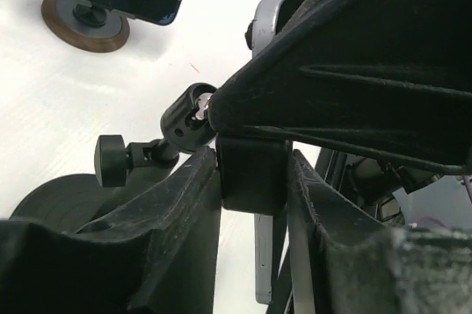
<question>Dragging the black base plate @ column 60, row 204 to the right in the image: away from the centre or toward the centre?</question>
<answer>toward the centre</answer>
<question>Dragging the black base plate @ column 60, row 204 to the right in the image: toward the centre or away from the centre?</question>
<answer>toward the centre</answer>
<question>If you stood beside the camera facing the same way as the lens, which side is the low stand @ column 89, row 26 on, left or right?</question>
<answer>left</answer>
